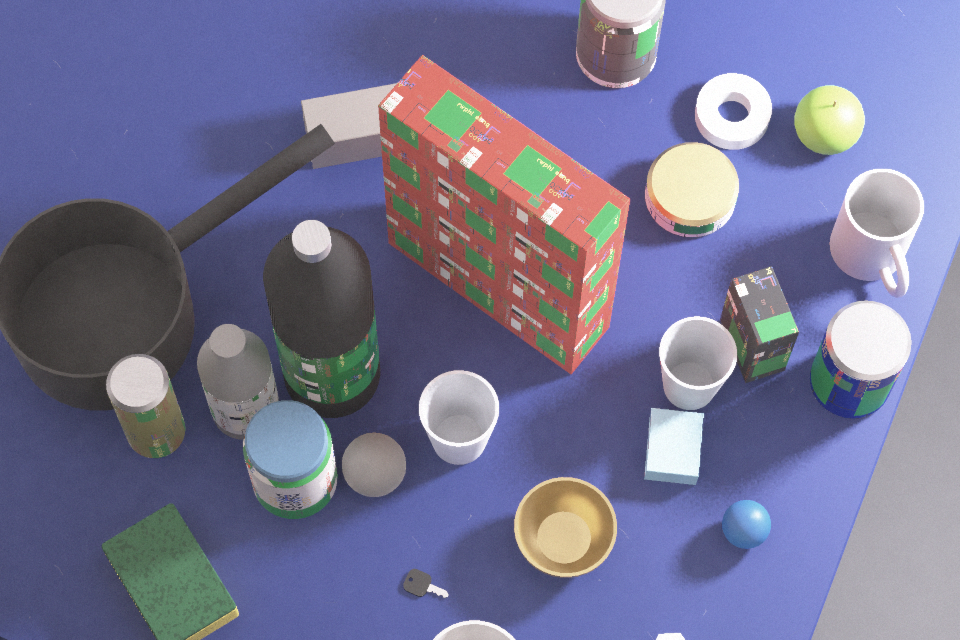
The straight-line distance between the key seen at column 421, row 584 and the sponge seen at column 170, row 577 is 0.22 metres.
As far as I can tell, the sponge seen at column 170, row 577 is 2.01 metres from the camera.
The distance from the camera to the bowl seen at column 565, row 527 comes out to 2.06 metres.
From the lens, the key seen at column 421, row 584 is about 2.04 metres away.
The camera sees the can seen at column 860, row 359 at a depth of 2.01 metres.
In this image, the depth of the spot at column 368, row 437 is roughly 2.04 metres.
